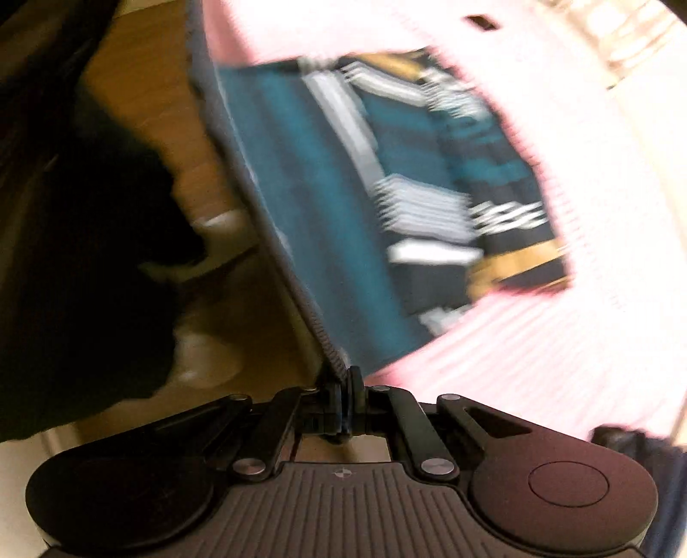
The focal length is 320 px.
Is the surface at (595, 159) or is the surface at (604, 348) the farther one from the camera? -> The surface at (595, 159).
How far from the camera would you say the surface at (272, 46) is? Roughly is fine. -> About 14 inches.
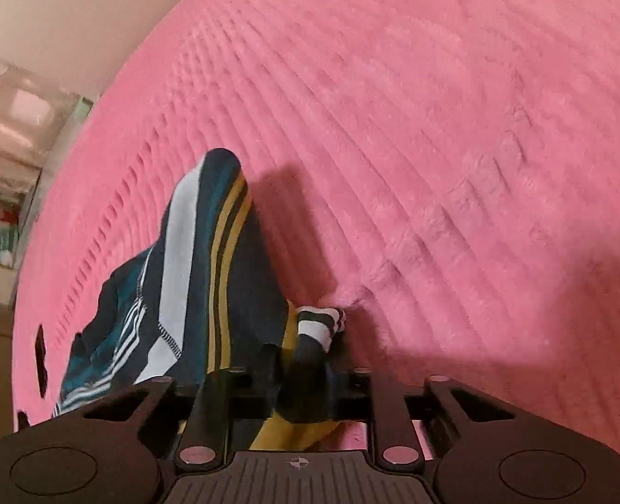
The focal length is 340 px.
Is the surface at (211, 402) or is the surface at (465, 129) the farther one from the camera? -> The surface at (465, 129).
How far from the camera would you say the surface at (393, 85) is? Roughly is fine. -> About 7 inches.
